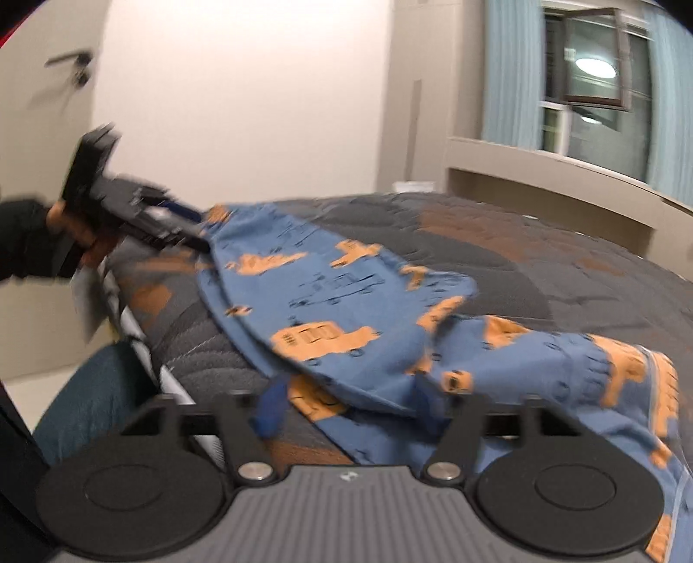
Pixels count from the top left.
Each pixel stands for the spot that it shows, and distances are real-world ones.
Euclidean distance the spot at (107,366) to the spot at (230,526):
30 cm.
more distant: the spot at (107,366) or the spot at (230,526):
The spot at (107,366).
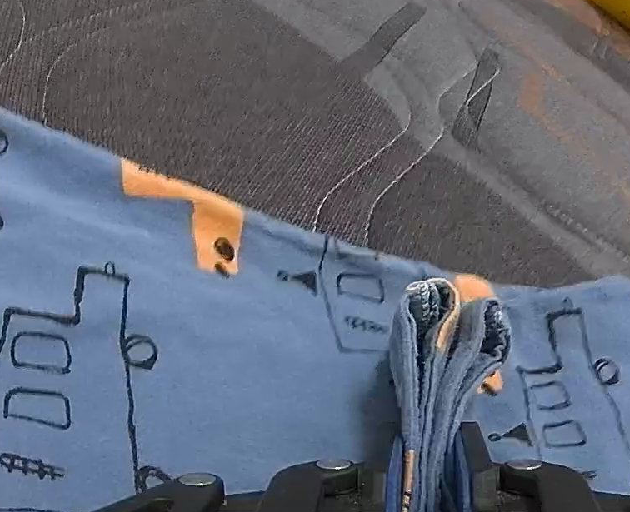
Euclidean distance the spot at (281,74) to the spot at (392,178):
9 cm.
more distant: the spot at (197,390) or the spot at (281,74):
The spot at (281,74).
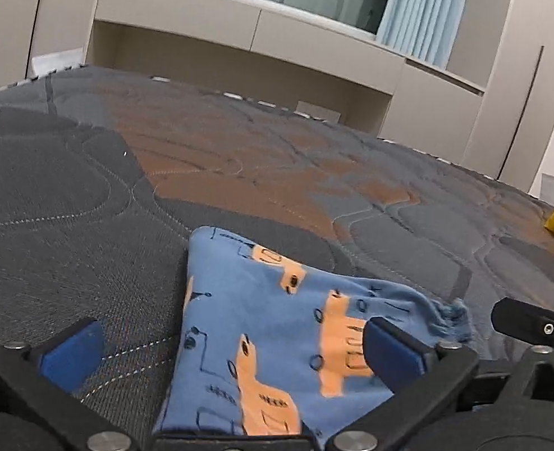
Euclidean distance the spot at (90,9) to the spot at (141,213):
152 cm.
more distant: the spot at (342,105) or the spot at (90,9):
The spot at (342,105).
